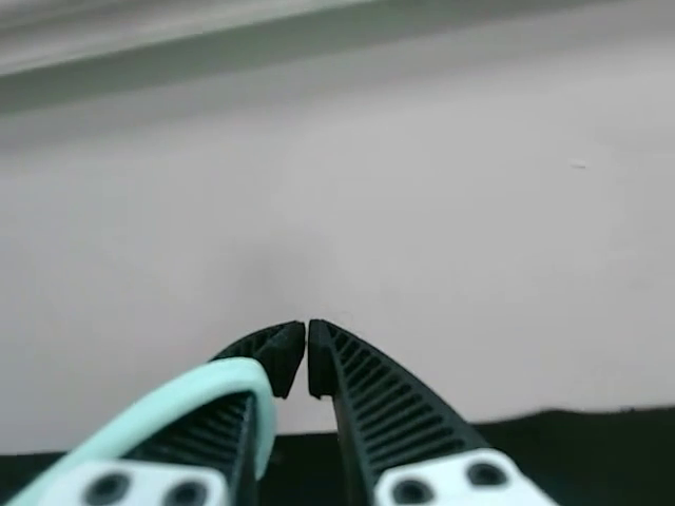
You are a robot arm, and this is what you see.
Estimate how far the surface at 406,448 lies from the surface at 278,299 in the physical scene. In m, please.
0.172 m
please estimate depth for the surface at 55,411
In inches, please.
10.4 in
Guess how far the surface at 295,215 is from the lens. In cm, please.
25.0 cm
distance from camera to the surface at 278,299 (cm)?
25.1 cm
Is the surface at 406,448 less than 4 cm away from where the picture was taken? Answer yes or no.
no
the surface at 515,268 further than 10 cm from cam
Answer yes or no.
yes
